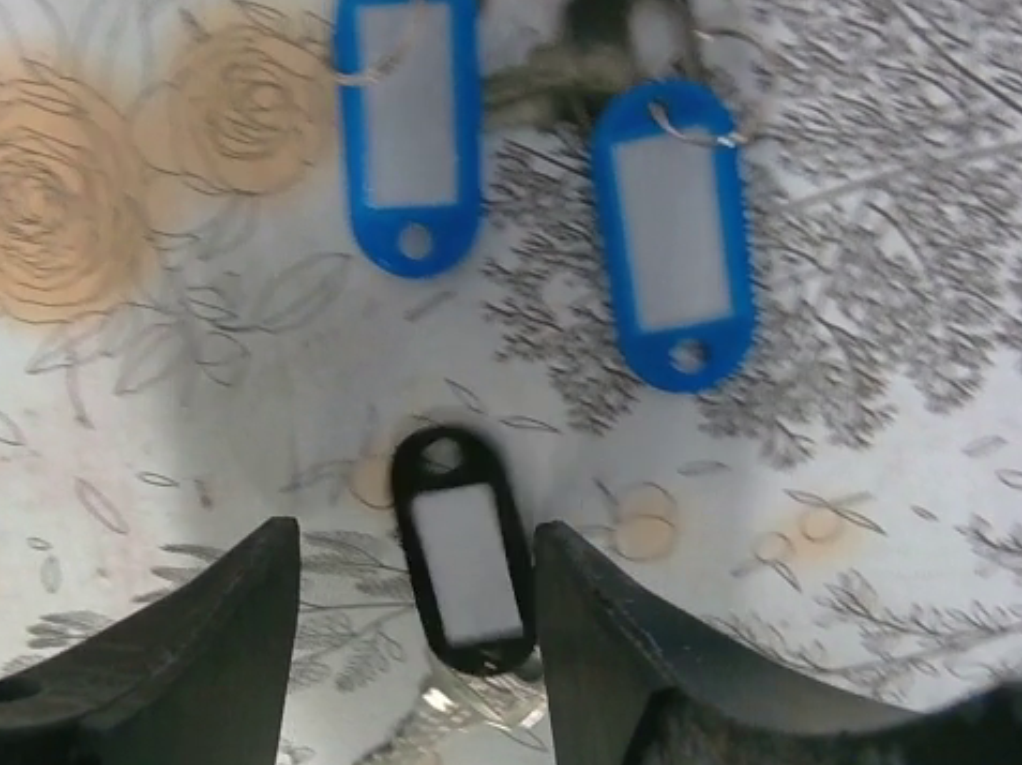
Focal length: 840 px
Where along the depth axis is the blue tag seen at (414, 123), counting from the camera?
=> 12.9 centimetres.
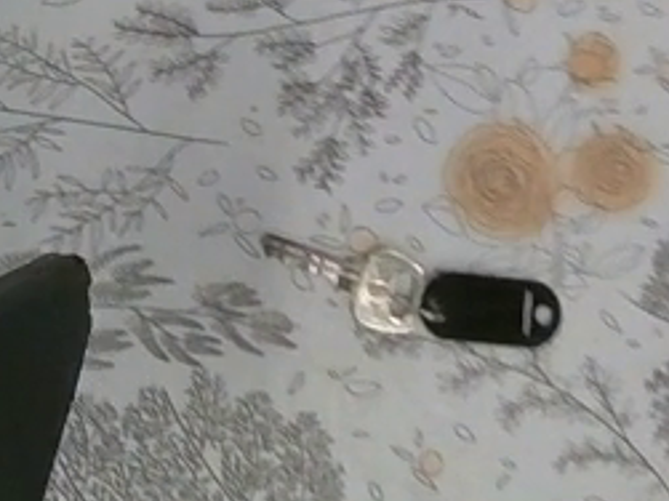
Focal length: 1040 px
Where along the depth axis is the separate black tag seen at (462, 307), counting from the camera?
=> 33.0 centimetres.
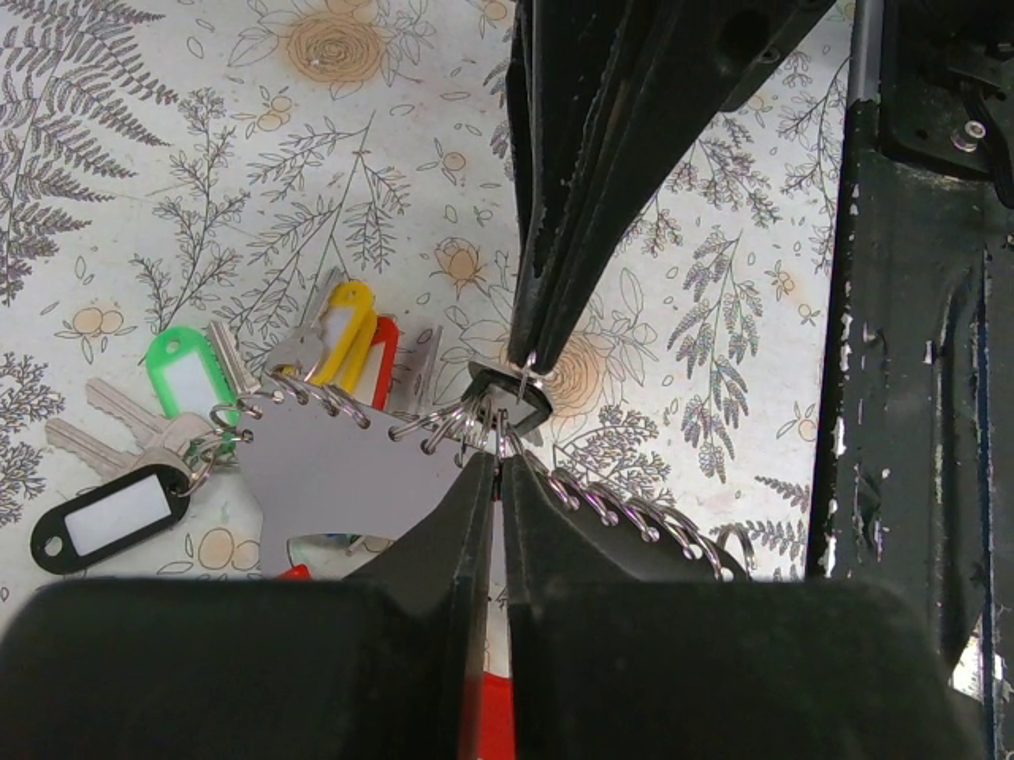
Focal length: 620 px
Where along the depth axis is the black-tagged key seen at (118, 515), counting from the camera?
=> 19.2 centimetres.
